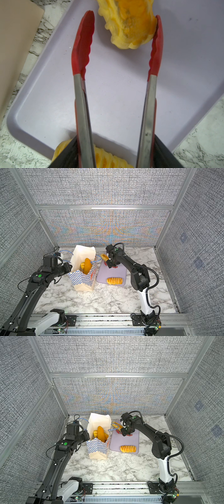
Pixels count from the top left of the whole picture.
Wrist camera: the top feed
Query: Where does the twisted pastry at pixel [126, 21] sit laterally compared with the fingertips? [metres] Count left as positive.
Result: -0.014
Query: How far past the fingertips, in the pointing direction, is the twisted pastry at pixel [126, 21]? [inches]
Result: 3.0
